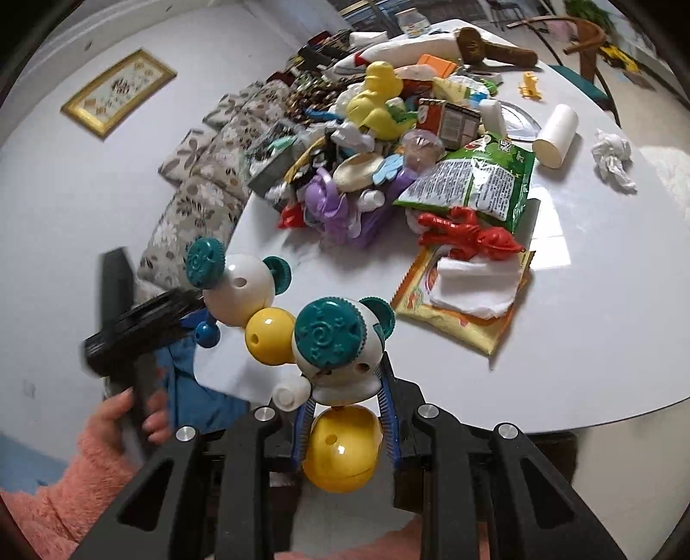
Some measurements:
**Question:** Locate a floral sofa with one point. (Use "unknown" if it's out of view.)
**Answer:** (x=189, y=207)

